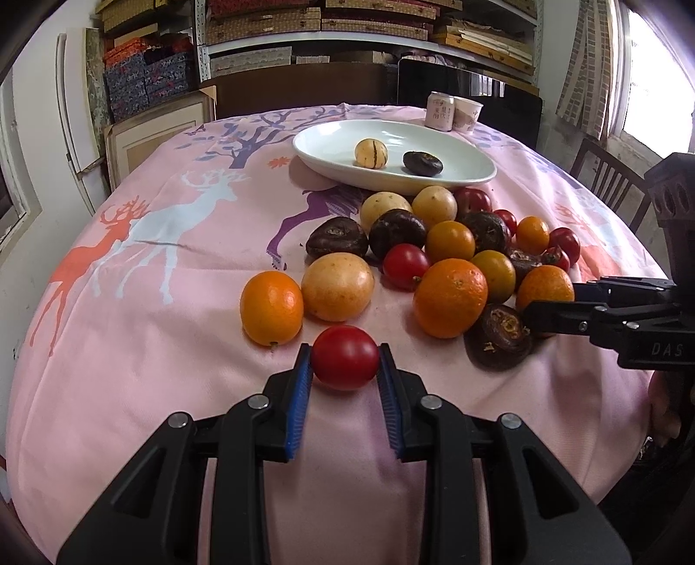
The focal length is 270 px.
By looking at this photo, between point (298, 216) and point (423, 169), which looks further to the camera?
point (423, 169)

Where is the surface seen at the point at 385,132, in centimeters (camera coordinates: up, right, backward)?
(25.1, 6.7, -38.3)

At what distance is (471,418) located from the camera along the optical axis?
72 millimetres

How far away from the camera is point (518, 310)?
0.145m

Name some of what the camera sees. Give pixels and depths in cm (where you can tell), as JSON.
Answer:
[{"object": "pink tablecloth", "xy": [130, 348], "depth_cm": 12.8}, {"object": "wooden chair", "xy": [608, 183]}, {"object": "red tomato", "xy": [345, 357], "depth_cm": 10.7}]

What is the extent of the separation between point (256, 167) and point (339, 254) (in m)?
0.241

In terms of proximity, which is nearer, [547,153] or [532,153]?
[532,153]

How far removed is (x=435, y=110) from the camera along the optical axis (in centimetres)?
48.0

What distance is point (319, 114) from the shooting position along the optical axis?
0.538 meters

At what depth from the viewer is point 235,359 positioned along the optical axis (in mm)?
134

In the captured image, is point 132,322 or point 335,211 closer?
point 132,322

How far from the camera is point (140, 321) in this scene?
0.141 m

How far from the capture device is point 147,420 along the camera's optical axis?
0.334 feet

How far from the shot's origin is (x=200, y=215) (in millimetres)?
234

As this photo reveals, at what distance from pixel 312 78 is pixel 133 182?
41.73 inches

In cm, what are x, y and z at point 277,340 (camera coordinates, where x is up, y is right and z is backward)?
(-2.8, -3.4, -13.3)

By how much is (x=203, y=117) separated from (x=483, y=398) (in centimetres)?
137.6

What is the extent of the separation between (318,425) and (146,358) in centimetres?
11.1
